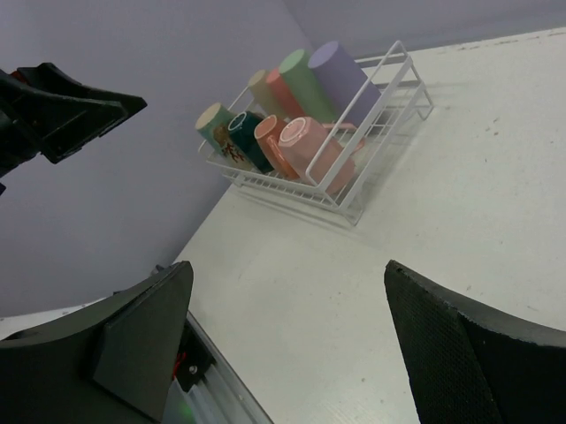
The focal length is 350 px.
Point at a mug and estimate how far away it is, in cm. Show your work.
Location: (268, 132)
Opposite edges: (267, 117), (280, 173)
Apparent size = √((280 - 267)² + (173 - 117)²) = 57 px
Physical size ≈ 10.0 cm
Depth = focal length × physical size / apparent size = 350 × 10.0 / 57 = 61.4 cm
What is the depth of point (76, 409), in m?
0.070
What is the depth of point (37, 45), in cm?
64.3
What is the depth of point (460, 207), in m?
0.450
